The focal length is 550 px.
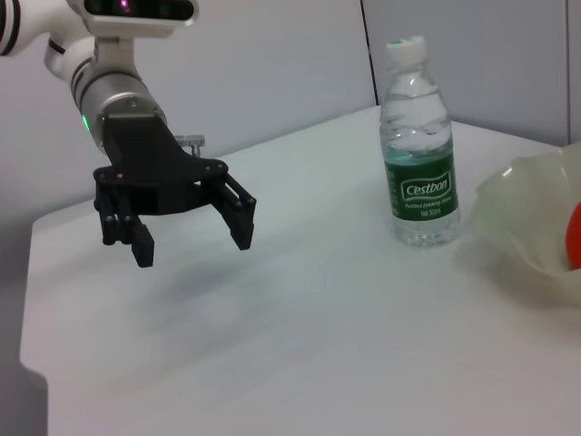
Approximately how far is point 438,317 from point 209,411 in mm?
176

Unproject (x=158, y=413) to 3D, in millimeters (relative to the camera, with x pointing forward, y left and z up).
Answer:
(378, 94, -133)

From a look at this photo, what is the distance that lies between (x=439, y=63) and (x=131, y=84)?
50.8 cm

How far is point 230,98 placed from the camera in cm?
87.3

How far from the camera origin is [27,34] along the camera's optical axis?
0.440 metres

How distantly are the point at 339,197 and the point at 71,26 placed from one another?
328 millimetres

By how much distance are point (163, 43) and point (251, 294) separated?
0.477 metres

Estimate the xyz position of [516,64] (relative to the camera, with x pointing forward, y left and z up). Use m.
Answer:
(0.663, -0.263, 0.185)

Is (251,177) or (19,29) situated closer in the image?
(19,29)

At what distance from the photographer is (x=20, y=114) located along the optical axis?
0.757m

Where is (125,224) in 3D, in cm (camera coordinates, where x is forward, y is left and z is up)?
(35.7, 11.1, -0.4)

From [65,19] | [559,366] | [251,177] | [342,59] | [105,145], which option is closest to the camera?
[559,366]

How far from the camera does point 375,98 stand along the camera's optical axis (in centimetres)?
98.1

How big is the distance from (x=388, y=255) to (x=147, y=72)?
496mm

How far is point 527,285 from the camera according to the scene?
0.418 metres

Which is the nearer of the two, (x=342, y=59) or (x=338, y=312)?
(x=338, y=312)

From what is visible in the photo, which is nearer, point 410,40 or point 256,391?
point 256,391

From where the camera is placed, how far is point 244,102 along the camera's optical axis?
0.885 m

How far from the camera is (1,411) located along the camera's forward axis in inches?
35.01

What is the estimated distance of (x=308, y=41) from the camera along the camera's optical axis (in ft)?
2.935

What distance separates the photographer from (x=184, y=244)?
0.616 m

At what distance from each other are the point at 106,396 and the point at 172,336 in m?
0.071

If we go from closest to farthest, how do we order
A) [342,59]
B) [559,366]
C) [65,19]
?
[559,366]
[65,19]
[342,59]
